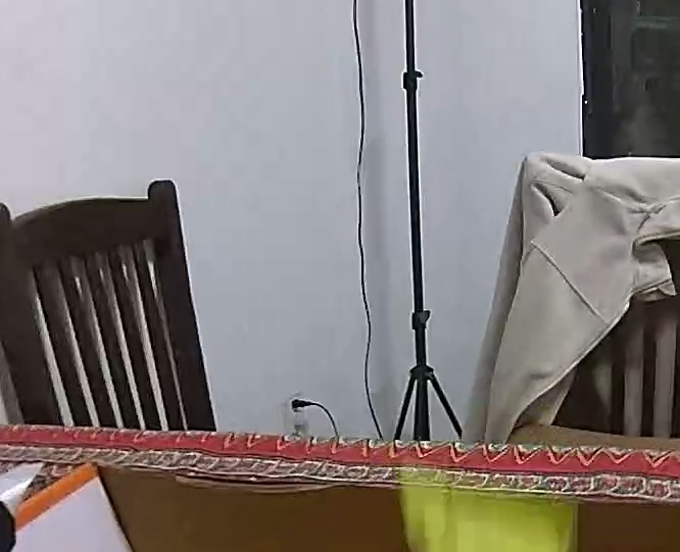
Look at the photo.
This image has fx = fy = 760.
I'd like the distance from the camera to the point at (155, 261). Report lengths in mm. Around 1163 millimetres.
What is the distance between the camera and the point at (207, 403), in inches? Roughly 47.3 inches from the viewpoint.
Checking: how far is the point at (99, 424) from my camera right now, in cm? Approximately 98.5 centimetres.
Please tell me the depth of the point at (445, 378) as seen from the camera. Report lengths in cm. I'd estimate 180.1 centimetres.
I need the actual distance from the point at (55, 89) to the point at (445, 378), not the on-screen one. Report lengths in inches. approx 45.9 inches
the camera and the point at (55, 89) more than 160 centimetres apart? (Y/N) N
